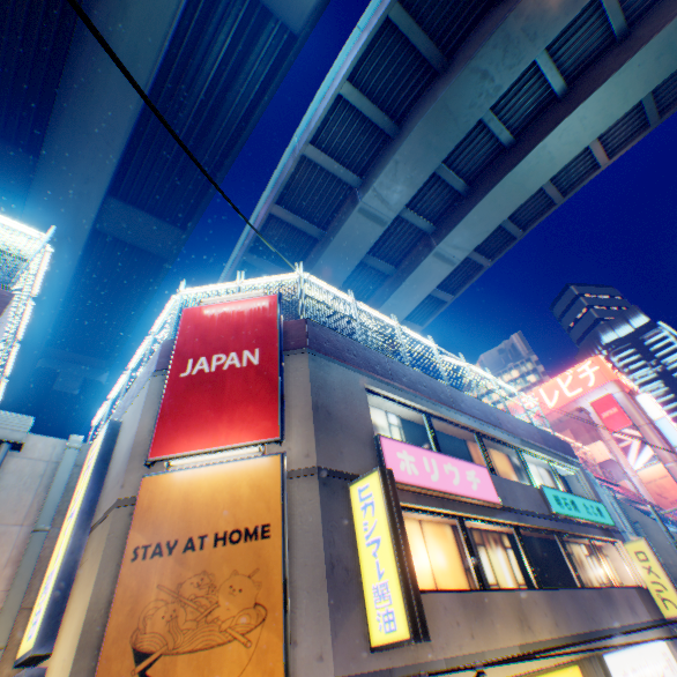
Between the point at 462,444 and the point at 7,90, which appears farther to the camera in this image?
the point at 7,90

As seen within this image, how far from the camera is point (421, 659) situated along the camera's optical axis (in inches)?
240

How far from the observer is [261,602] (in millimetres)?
5576

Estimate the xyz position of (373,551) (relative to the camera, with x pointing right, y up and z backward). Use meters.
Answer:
(0.60, -3.58, -6.24)

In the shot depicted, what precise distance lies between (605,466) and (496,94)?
45.8m

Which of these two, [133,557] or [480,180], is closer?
[133,557]

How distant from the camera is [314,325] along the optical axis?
9814mm

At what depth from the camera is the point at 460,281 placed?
83.9 feet

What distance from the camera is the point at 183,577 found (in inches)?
233

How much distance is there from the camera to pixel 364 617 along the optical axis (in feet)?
19.3

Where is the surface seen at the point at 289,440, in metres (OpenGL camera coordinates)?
(-0.97, -2.05, -7.49)

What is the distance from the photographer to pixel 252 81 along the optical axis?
1681 cm

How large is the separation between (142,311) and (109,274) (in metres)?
3.18

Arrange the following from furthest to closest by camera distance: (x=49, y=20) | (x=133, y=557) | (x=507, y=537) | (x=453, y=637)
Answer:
(x=49, y=20) > (x=507, y=537) > (x=453, y=637) > (x=133, y=557)

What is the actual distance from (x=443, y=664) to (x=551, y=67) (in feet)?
70.7

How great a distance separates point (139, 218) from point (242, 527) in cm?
1956

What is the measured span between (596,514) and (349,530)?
13.6 metres

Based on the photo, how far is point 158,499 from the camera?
6.77 metres

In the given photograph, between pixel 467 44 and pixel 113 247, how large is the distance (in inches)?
824

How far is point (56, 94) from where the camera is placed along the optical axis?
1617cm

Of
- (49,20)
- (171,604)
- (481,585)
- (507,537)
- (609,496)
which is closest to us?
(171,604)

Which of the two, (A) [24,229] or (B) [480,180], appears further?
(B) [480,180]

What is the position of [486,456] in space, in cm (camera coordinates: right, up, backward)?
(488, -387, -1202)
